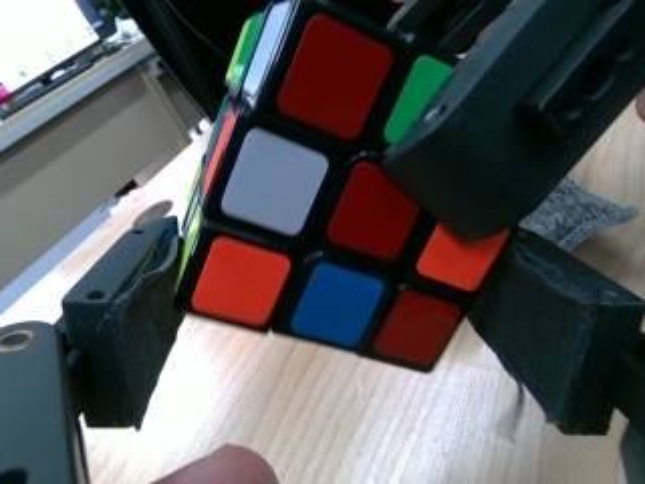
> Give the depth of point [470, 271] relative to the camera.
Depth: 9 centimetres.
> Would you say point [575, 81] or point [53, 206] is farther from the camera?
Point [53, 206] is the farther one.
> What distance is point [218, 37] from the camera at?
Maybe 136 centimetres.
